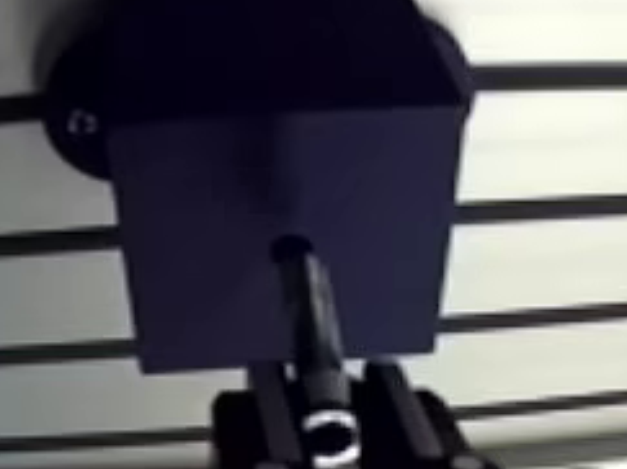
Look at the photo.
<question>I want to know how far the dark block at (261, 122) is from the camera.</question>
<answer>20.0cm</answer>
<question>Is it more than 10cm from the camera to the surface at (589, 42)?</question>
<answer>yes</answer>
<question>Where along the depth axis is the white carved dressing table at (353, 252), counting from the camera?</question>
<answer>not in this picture</answer>
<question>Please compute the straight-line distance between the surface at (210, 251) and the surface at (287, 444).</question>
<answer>8.0cm</answer>
